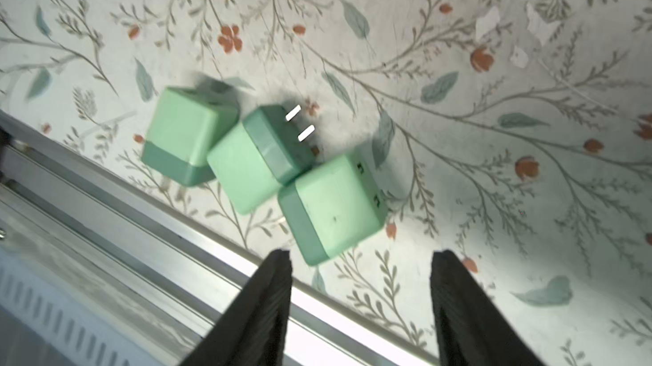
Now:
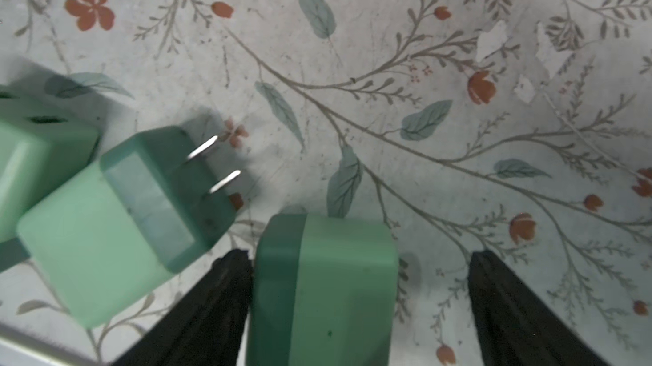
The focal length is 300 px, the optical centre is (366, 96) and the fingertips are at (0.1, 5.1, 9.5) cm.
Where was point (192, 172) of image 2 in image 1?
[288, 129]
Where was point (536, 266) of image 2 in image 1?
[542, 199]
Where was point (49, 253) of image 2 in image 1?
[221, 171]
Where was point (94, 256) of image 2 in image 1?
[242, 173]
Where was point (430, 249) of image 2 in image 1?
[450, 183]
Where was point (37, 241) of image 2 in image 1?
[216, 166]
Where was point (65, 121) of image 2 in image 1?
[222, 104]
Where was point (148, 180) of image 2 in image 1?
[265, 130]
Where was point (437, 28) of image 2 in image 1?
[442, 20]
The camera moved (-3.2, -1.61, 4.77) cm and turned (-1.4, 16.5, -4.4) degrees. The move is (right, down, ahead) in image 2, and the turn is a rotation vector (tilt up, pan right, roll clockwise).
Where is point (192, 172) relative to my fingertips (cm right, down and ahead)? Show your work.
In image 1: (288, 129)
Lens distortion: small
Without the rotation = (288, 129) rotated by (1.4, -16.5, 4.4) degrees = (183, 115)
Shift in y = 115 - 172 = -57 px
Pixels from centre = 115 - 96 = 19 px
Depth = (focal length * move down - pixels from centre * move ahead) / shift = (300 * (-1.61) - 19 * 4.77) / (-57) = (-483 - 90.63) / (-57) = -573.63 / (-57) = 10.1 cm
Right of the camera: about -5.9 cm
Down from the camera: about 2.4 cm
Offset = (right, down, depth) - fingertips = (-5.9, 2.4, 10.1) - (0.1, 5.1, 9.5) = (-6.0, -2.7, 0.6) cm
Would closing now pinch that exact spot? no
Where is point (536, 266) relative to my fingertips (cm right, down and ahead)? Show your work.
In image 1: (542, 199)
Lens distortion: small
Without the rotation = (542, 199) rotated by (1.4, -16.5, 4.4) degrees = (433, 189)
Shift in x = 433 - 536 = -103 px
Pixels from centre = 433 - 366 = 67 px
Depth = (focal length * move right - pixels from centre * move ahead) / shift = (300 * (-3.2) - 67 * 4.77) / (-103) = (-960 - 319.59) / (-103) = -1279.59 / (-103) = 12.4 cm
Right of the camera: about 7.1 cm
Down from the camera: about 6.6 cm
Offset = (right, down, depth) - fingertips = (7.1, 6.6, 12.4) - (0.1, 5.1, 9.5) = (7.0, 1.5, 2.9) cm
Would closing now pinch that exact spot? no
